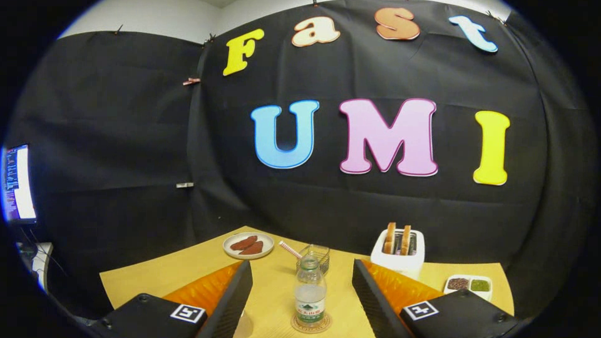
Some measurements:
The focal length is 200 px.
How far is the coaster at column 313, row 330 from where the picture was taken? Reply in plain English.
The z-distance from the camera to the coaster at column 313, row 330 is 0.273 meters.

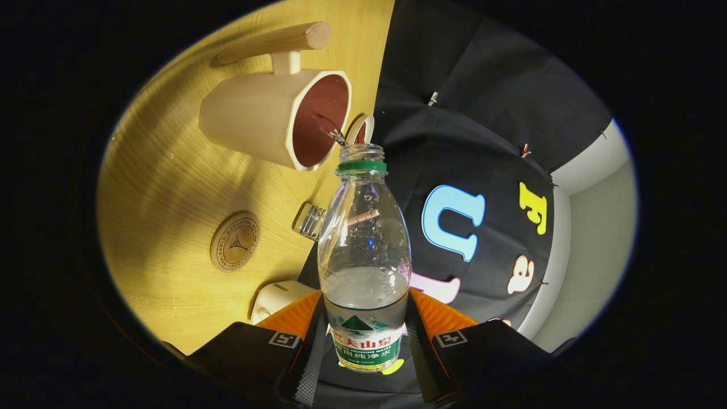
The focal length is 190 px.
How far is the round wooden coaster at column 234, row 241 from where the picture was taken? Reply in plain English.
The z-distance from the camera to the round wooden coaster at column 234, row 241 is 0.198 meters.

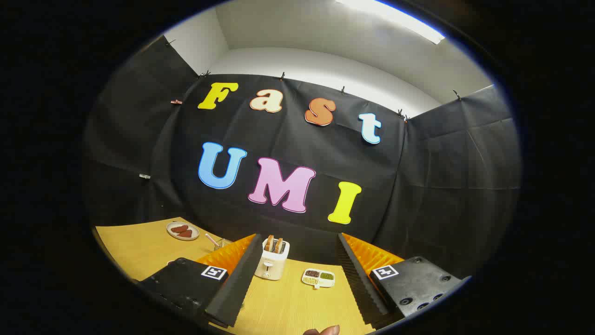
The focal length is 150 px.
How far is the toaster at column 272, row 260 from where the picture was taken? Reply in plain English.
The z-distance from the camera to the toaster at column 272, row 260 is 0.489 meters.

